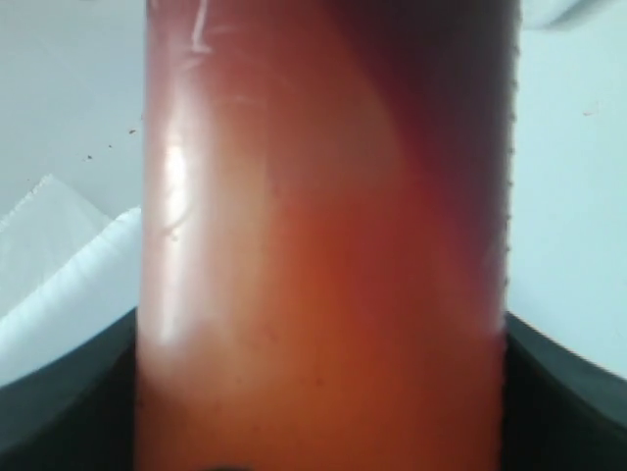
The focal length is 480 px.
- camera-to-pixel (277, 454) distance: 2.9 inches
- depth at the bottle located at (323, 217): 2.8 inches
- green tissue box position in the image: Not in the image
